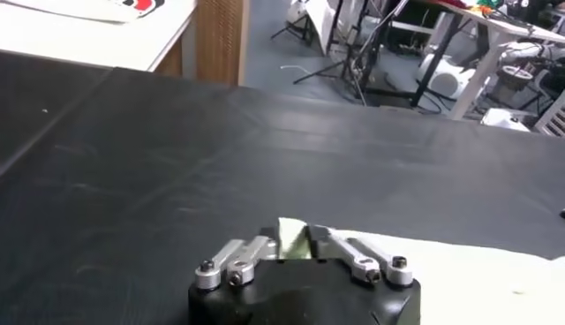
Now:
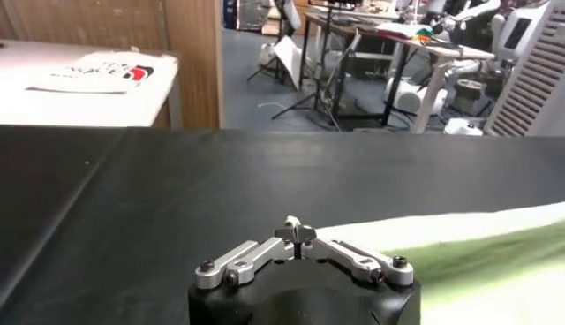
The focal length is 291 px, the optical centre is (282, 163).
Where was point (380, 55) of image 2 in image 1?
[419, 27]
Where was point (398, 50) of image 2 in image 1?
[442, 24]
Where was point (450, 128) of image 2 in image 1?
[489, 119]
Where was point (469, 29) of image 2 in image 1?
[533, 6]
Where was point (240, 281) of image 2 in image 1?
moved
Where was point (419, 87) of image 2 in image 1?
[463, 69]
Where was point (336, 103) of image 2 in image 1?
[366, 75]
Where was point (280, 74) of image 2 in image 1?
[307, 35]
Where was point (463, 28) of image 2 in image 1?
[524, 5]
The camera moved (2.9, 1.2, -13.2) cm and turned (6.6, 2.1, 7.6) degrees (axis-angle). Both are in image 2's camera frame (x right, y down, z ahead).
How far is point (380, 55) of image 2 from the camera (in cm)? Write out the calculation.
Same point in image 1: (419, 27)
Lens distortion: small
Corrected for the turn = (419, 27) rotated by (-6.6, -2.1, -7.6) degrees = (384, 53)
Shift in x = 384 - 380 = 4 px, too small to triangulate
Estimated depth ≈ 388.6 cm
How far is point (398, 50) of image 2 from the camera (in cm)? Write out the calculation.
Same point in image 1: (442, 24)
Lens distortion: small
Corrected for the turn = (442, 24) rotated by (-6.6, -2.1, -7.6) degrees = (405, 48)
Shift in x = 405 - 398 = 7 px, too small to triangulate
Estimated depth ≈ 375.7 cm
